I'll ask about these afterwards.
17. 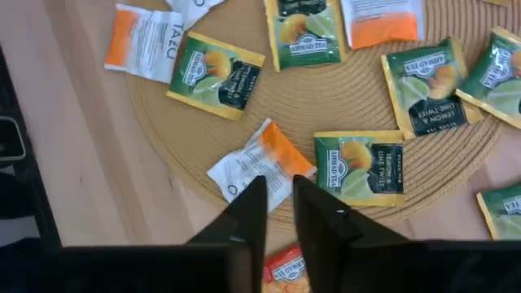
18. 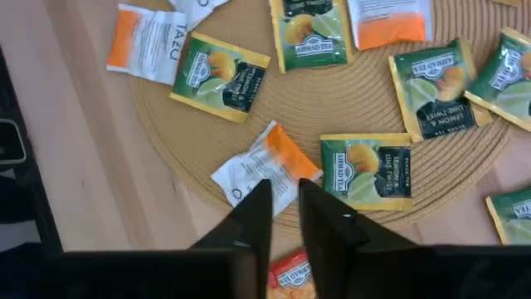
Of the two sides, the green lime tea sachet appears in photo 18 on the right.
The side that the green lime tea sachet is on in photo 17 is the right.
